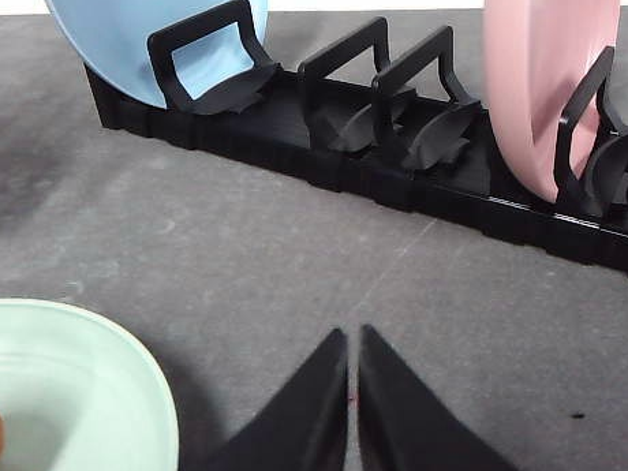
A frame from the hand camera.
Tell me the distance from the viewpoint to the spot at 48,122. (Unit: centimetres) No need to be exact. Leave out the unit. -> 50
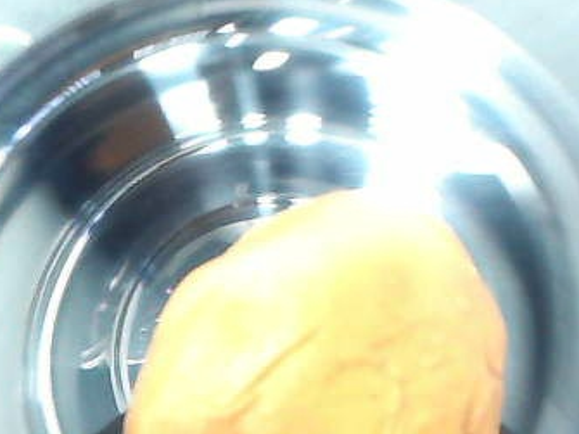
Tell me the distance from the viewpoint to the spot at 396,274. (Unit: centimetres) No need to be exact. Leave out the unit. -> 9
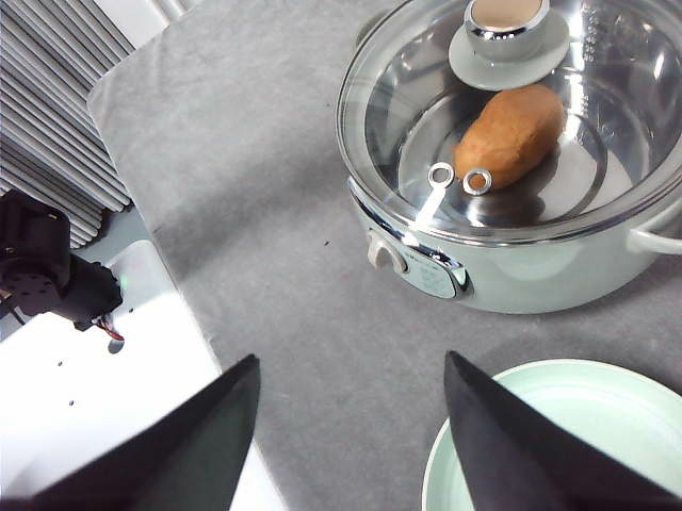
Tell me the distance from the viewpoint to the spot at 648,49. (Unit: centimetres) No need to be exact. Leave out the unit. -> 33
